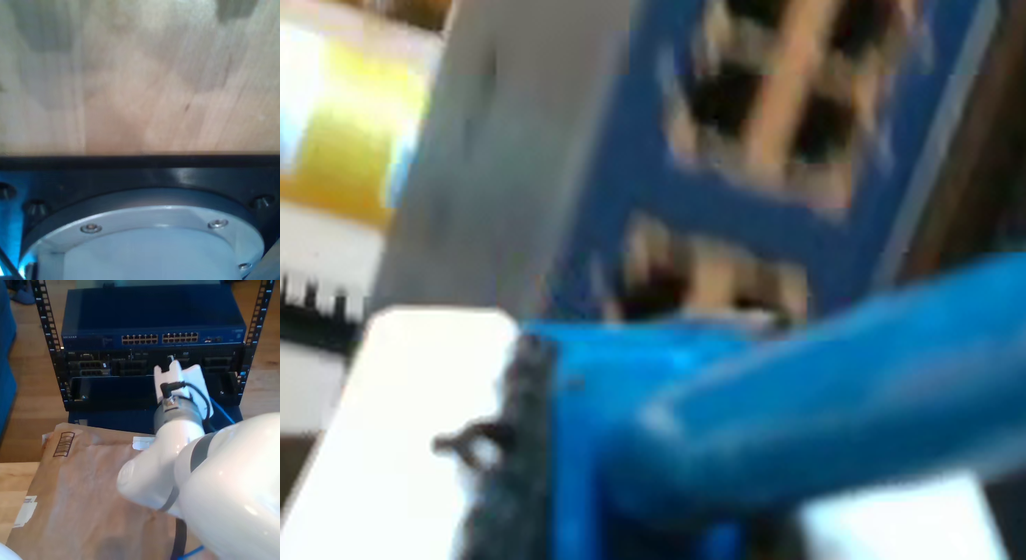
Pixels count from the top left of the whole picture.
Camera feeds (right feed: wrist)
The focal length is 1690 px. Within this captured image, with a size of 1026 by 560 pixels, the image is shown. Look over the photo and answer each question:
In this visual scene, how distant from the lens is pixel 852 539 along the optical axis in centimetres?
8.2

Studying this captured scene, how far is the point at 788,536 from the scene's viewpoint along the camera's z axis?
0.082m

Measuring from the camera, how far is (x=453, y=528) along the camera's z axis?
0.083m

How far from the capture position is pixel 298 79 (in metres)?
0.873

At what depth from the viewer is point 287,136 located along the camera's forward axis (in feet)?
2.864

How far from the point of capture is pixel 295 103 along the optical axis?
0.871 m

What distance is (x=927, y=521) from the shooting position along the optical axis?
0.084 m

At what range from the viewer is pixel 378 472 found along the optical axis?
0.288 ft
